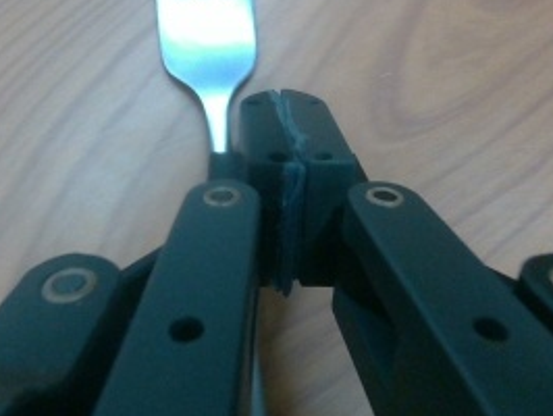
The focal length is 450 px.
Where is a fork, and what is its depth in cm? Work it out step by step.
Pixel: (208, 26)
Edge pixels: (160, 39), (255, 32)
Span in pixels = √((255 - 160)² + (39 - 32)²) = 95 px
True span ≈ 2.4 cm
Depth = focal length · true span / span in pixels = 450 · 2.4 / 95 = 11.4 cm
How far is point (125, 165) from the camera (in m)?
0.107
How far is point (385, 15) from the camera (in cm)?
11.9
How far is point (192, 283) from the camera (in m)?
0.060
